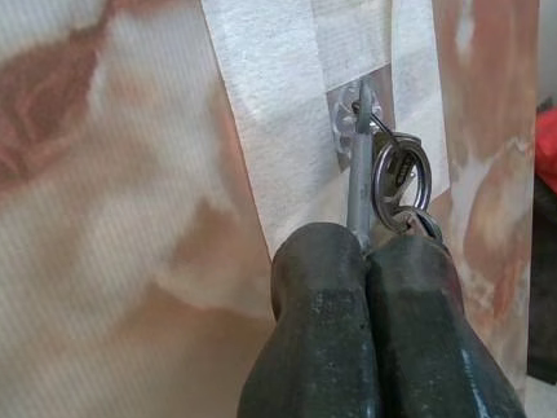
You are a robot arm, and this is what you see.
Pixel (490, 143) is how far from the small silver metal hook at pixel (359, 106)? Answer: About 0.114 meters.
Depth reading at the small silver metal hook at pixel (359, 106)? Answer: About 0.156 meters.
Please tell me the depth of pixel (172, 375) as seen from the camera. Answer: About 0.128 meters.
